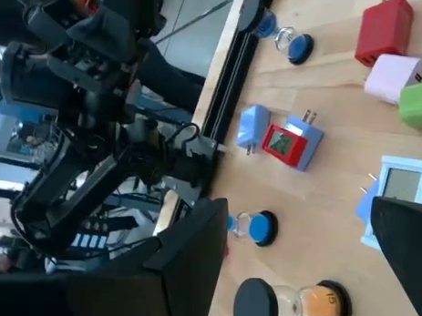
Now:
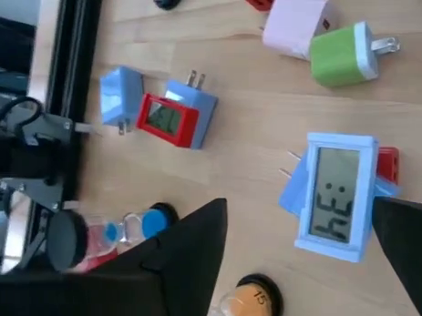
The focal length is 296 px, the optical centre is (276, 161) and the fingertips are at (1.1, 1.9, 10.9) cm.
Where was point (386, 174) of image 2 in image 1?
out of view
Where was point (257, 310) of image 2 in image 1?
[327, 308]
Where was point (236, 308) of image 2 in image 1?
[311, 300]
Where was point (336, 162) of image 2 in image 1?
[403, 180]
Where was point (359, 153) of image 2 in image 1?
[421, 174]
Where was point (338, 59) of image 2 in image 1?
out of view
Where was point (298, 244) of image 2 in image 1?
[363, 241]
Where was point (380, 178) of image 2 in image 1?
out of view
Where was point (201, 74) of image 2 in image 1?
[314, 113]
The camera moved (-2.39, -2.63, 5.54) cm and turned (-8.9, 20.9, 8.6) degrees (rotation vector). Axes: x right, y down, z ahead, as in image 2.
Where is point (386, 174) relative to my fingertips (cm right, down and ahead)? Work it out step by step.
Match in image 1: out of view, so can't triangulate
Estimated depth ~ 17.8 cm
Right of the camera = (x - centre x) * depth / focal length = (386 - 276) * 17.8 / 296 = 6.6 cm
Down from the camera = (y - centre y) * depth / focal length = (174 - 161) * 17.8 / 296 = 0.8 cm
From the fingertips = (right, down, depth) - fingertips = (6.6, 0.8, 17.8) - (1.1, 1.9, 10.9) = (5.5, -1.1, 6.9) cm
Would closing now pinch that exact spot? no
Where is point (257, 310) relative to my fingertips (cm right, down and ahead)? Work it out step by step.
Match in image 1: (327, 308)
Lens distortion: small
Without the rotation = (327, 308) rotated by (8.9, -20.9, -8.6) degrees = (235, 253)
Disparity in y = 253 - 310 = -57 px
Pixels from centre = 253 - 161 = 92 px
Depth = (focal length * move down - pixels from centre * move ahead) / disparity = (296 * (-2.63) - 92 * 5.54) / (-57) = (-778.48 - 509.68) / (-57) = -1288.16 / (-57) = 22.6 cm
Right of the camera = (x - centre x) * depth / focal length = (257 - 276) * 22.6 / 296 = -1.5 cm
Down from the camera = (y - centre y) * depth / focal length = (310 - 161) * 22.6 / 296 = 11.4 cm
From the fingertips = (right, down, depth) - fingertips = (-1.5, 11.4, 22.6) - (1.1, 1.9, 10.9) = (-2.6, 9.5, 11.7) cm
Would closing now pinch that exact spot? no
